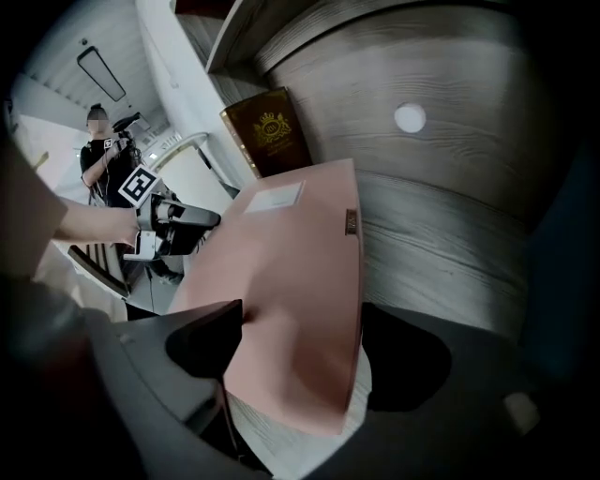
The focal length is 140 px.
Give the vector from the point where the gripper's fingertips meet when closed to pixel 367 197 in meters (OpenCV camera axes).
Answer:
(0.126, -0.120, 0.127)

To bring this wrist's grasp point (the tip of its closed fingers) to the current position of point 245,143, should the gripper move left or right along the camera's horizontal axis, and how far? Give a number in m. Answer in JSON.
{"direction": "left", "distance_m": 0.110}

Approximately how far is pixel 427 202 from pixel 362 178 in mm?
138

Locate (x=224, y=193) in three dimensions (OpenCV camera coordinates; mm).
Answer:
(-523, -287, 894)

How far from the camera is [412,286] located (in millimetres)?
124

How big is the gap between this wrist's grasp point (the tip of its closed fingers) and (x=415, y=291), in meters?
0.131

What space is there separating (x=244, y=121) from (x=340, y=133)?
206 mm

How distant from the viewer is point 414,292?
0.393ft

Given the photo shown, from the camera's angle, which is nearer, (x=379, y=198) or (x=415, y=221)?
(x=415, y=221)

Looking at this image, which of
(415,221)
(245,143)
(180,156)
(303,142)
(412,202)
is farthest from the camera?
(180,156)

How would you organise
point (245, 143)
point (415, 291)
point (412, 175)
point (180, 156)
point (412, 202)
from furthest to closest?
point (180, 156), point (245, 143), point (412, 175), point (412, 202), point (415, 291)

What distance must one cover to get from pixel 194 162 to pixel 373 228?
99.3cm

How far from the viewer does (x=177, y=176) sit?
2.110ft

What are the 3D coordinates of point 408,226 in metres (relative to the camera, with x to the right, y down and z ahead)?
(0.152, -0.012, 0.171)

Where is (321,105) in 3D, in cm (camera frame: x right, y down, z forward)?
(4.4, -27.3, 23.5)

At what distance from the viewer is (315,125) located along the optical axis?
28.5 centimetres

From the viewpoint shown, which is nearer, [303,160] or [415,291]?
[415,291]

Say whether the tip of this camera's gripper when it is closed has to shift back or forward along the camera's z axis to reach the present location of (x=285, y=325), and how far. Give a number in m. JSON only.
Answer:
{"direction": "back", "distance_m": 0.030}

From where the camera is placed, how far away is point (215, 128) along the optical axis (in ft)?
2.424

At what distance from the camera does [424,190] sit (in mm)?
198

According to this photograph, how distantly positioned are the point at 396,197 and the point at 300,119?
292mm

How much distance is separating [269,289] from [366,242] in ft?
0.469

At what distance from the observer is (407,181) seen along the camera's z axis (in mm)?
226

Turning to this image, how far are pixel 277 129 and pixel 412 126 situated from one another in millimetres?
276

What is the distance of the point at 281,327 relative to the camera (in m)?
0.077

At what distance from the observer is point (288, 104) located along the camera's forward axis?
266mm
